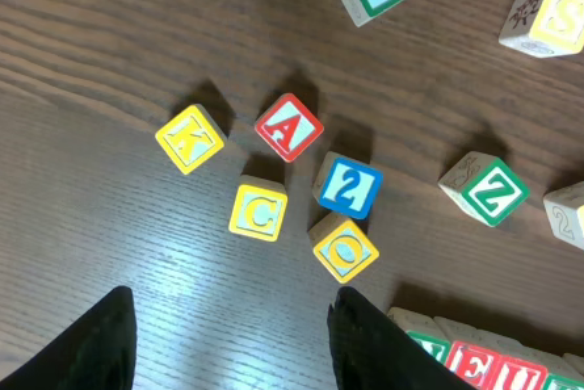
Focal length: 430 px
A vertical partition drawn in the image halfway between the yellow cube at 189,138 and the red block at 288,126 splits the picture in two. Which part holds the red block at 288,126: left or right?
Right
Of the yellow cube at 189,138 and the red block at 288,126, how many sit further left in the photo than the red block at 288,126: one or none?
One
